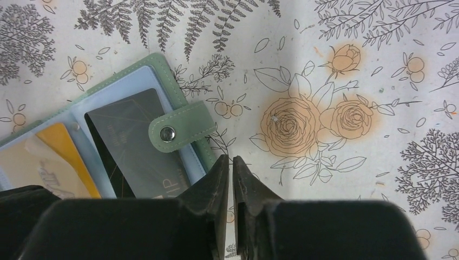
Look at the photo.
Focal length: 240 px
If the dark card at (145, 170) were dragged vertically to the bottom of the photo, would the bottom-left quarter contain it? yes
Suppose two copies of the dark card at (145, 170) slid sideways at the same speed in opposite directions. Which way, right or left, is the one that exits the photo first going? left
